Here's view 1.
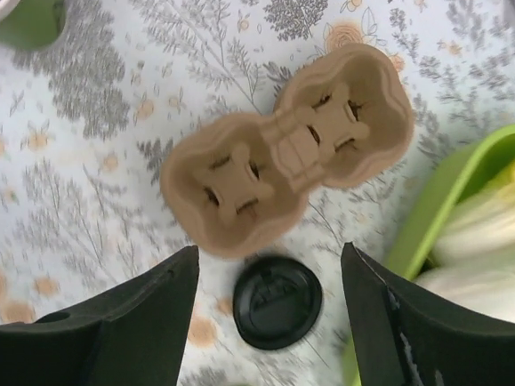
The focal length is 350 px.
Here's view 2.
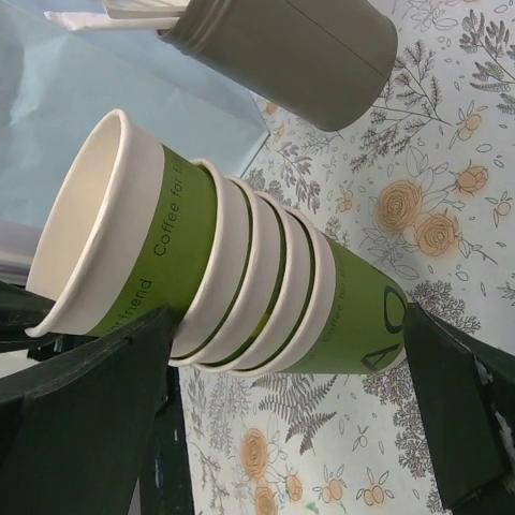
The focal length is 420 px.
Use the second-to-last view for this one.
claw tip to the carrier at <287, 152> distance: 144 mm.
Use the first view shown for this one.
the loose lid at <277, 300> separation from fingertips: 215 mm.
